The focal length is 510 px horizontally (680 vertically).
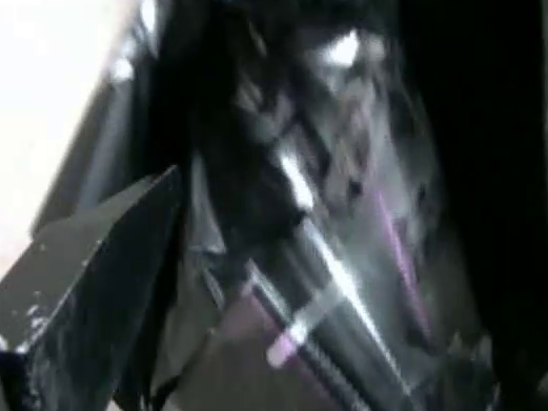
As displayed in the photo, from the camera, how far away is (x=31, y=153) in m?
0.19

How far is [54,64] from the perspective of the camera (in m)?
0.19

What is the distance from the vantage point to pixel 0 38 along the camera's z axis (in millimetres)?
184

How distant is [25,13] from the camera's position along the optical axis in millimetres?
187
